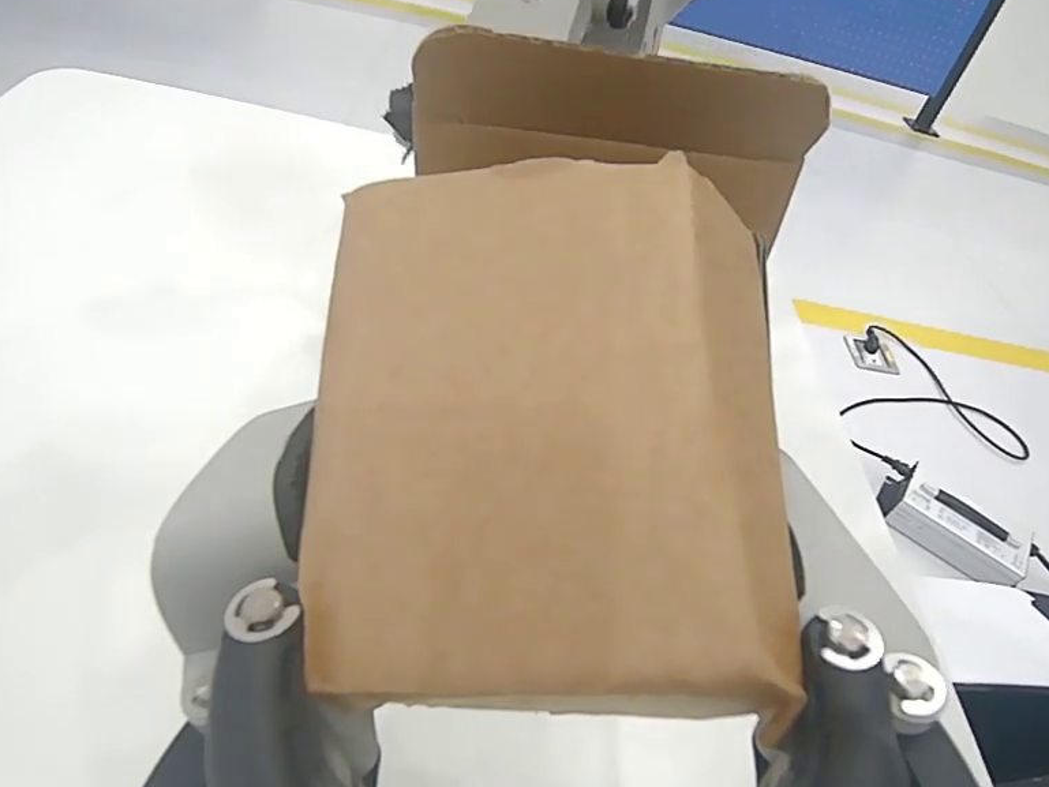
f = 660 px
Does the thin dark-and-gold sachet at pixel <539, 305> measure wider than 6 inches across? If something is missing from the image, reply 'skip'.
skip

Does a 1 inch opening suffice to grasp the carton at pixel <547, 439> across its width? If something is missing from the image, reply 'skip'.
no

